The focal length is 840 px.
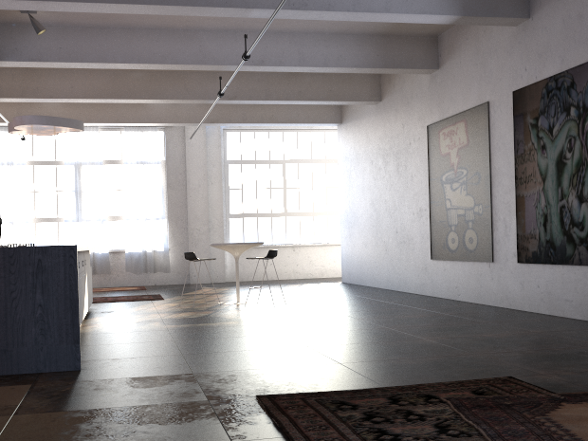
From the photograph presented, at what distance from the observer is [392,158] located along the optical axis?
49.2ft

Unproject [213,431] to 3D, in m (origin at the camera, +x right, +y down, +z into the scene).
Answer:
(-0.40, 1.05, 4.17)

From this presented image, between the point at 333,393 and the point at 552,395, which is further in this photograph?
the point at 333,393

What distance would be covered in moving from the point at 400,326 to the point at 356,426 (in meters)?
4.80

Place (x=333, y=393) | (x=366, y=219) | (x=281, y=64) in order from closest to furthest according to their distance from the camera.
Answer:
(x=333, y=393), (x=281, y=64), (x=366, y=219)

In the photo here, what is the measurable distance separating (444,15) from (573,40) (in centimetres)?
151

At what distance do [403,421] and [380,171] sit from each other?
463 inches

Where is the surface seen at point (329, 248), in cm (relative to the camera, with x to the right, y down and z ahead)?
(90, 70, 2120)

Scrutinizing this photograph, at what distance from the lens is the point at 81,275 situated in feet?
31.3

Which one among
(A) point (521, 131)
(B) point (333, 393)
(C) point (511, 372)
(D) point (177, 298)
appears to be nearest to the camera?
(B) point (333, 393)

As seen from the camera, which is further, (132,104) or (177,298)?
(132,104)

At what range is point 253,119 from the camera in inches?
707

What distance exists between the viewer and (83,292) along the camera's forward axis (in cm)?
1010

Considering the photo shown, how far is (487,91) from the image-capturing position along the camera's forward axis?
11027 mm

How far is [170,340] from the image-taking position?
27.0 feet

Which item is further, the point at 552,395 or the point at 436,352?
the point at 436,352

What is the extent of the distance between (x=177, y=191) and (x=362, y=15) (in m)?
11.4

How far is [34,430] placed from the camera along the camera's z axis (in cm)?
436

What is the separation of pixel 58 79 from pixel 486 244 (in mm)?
7801

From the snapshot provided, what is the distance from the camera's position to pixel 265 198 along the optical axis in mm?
21028

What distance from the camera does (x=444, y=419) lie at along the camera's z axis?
416 cm

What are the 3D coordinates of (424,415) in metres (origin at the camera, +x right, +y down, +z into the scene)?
(0.67, 1.00, 4.25)

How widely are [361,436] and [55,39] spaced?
920 centimetres
